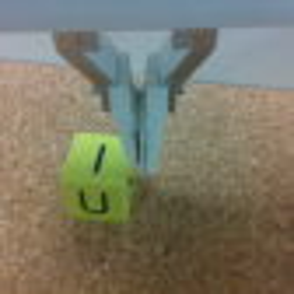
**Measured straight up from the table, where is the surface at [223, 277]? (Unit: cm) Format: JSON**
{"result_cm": 0.0}

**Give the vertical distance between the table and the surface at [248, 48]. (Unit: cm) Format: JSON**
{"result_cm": 2.4}

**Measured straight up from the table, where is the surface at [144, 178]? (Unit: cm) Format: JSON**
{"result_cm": 0.0}

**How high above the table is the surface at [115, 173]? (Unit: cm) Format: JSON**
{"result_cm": 3.4}

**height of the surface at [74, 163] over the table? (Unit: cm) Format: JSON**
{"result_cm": 3.5}

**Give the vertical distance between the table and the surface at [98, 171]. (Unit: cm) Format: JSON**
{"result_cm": 3.4}

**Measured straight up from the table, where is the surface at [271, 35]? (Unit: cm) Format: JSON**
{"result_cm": 3.6}

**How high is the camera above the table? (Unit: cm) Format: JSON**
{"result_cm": 18.8}

